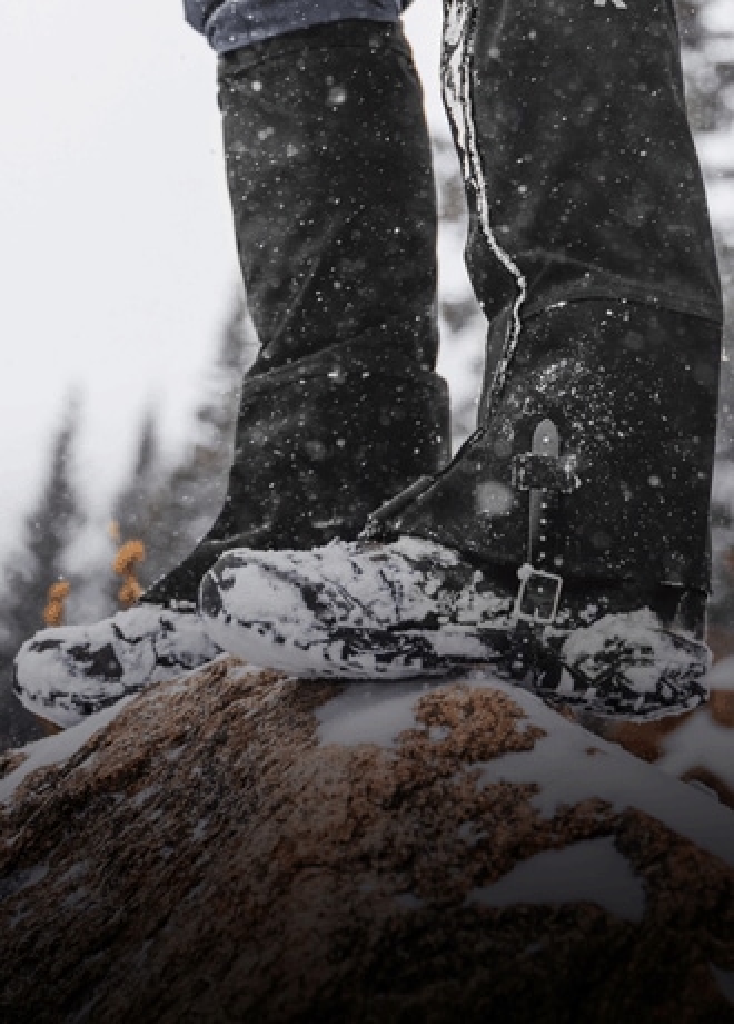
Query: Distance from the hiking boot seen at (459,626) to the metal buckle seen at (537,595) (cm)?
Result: About 5.1 cm.
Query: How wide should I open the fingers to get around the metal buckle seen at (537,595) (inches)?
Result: About 1.0 in.
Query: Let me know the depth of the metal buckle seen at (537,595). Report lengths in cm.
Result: About 77.8 cm.
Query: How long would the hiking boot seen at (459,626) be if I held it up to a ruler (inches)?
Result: About 12.2 in.
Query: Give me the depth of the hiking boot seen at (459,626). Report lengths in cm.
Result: About 77.8 cm.
